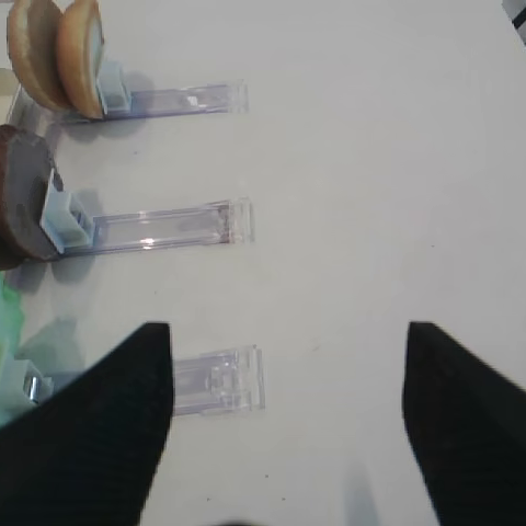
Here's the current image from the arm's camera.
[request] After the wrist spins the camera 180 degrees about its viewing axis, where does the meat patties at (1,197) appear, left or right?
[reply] right
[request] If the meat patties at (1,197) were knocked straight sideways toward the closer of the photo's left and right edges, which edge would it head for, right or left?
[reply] left
